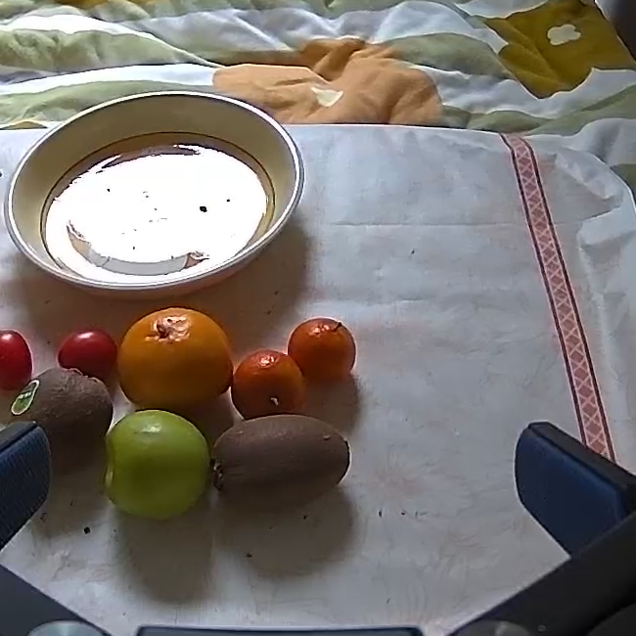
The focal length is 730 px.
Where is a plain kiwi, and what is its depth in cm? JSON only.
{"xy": [282, 458], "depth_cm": 33.8}
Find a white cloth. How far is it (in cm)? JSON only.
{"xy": [443, 262], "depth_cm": 46.8}
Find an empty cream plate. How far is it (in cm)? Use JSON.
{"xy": [155, 115], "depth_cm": 54.8}
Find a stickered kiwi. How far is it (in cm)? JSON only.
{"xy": [71, 404], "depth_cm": 35.3}
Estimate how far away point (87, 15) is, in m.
1.070
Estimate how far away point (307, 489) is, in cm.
33.7
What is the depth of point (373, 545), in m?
0.337
